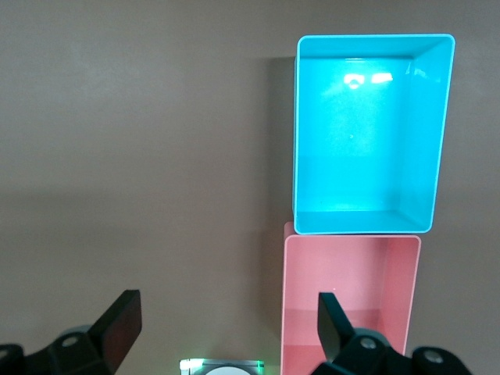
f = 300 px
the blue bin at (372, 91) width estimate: 250 mm.
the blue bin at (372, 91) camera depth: 570 mm.
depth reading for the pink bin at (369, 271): 650 mm.
